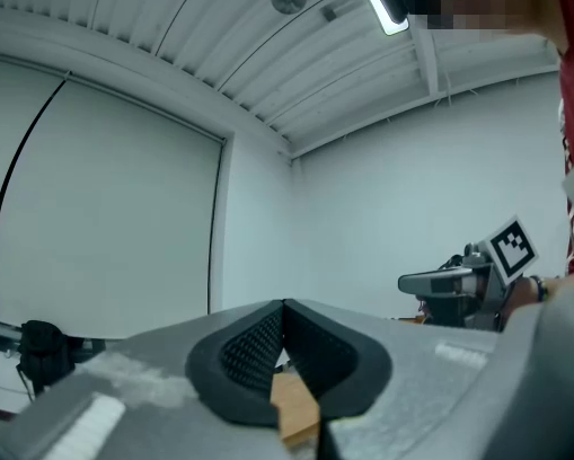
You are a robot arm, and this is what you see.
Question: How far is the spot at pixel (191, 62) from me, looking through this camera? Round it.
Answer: Around 98 cm.

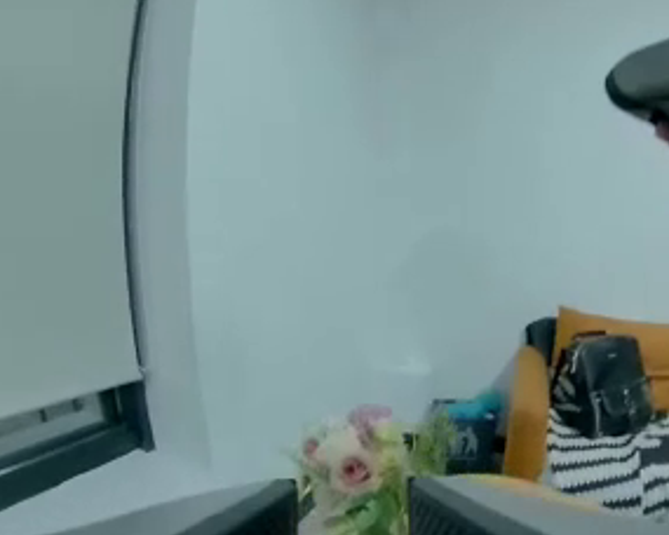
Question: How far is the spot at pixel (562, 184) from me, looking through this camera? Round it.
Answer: Around 123 cm.

